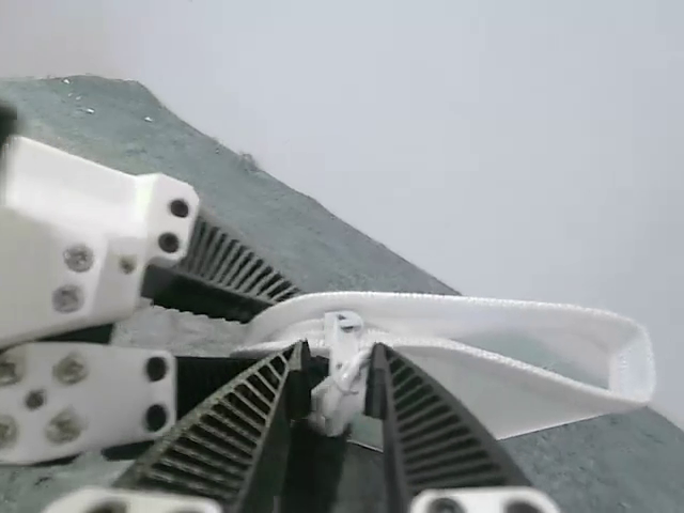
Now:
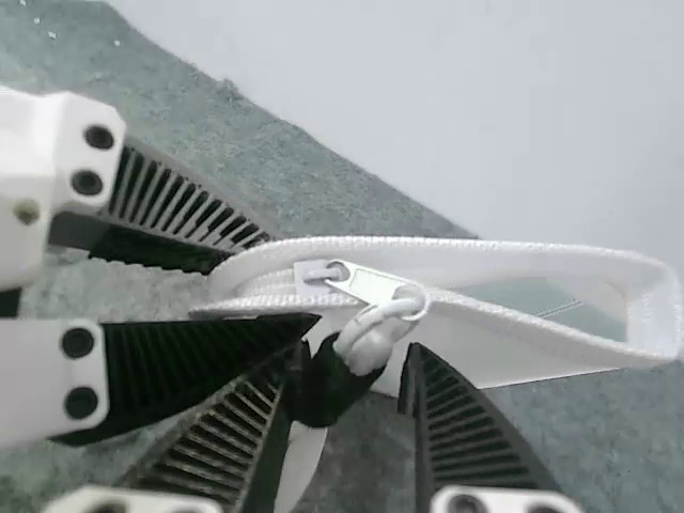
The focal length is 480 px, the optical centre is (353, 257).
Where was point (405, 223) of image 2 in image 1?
[411, 291]
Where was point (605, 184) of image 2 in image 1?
[599, 260]
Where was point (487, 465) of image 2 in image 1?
on the gripper
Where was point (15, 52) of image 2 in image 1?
[56, 124]
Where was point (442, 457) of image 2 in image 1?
on the gripper
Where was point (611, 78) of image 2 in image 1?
[600, 164]
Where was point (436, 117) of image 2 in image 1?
[440, 193]
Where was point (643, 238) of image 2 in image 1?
[638, 312]
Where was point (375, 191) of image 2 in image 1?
[382, 260]
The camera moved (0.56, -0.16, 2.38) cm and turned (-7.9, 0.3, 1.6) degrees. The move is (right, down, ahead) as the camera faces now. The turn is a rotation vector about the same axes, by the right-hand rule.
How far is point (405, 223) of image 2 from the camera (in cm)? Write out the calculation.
In image 1: (411, 291)
Lens distortion: small
Corrected for the turn = (411, 291) rotated by (7.9, -0.3, -1.6) degrees = (408, 223)
Shift in x = 408 − 405 = 3 px, too small to triangulate
Estimated depth ≈ 44.4 cm
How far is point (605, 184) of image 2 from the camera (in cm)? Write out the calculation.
In image 1: (599, 260)
Lens distortion: small
Corrected for the turn = (599, 260) rotated by (7.9, -0.3, -1.6) degrees = (597, 187)
Shift in x = 597 − 605 = -8 px, too small to triangulate
Estimated depth ≈ 40.9 cm
